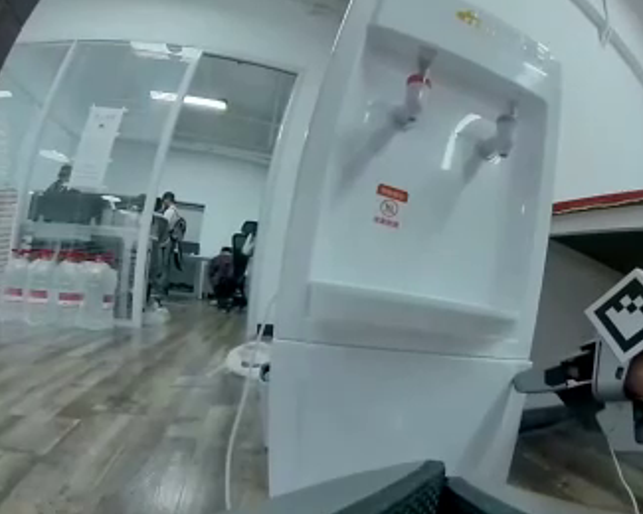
(1) Which is farther out, the point at (270, 214) or the point at (363, 382)? Return JSON.
Solution: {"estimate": "point at (270, 214)"}
(2) Depth to the point at (331, 117), please. (Unit: centimeters) Return JSON.
Solution: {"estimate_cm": 29.7}
(3) Which is farther from the spot the photo was taken from, the point at (349, 289) or the point at (634, 178)? Return JSON.
Solution: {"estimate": "point at (634, 178)"}
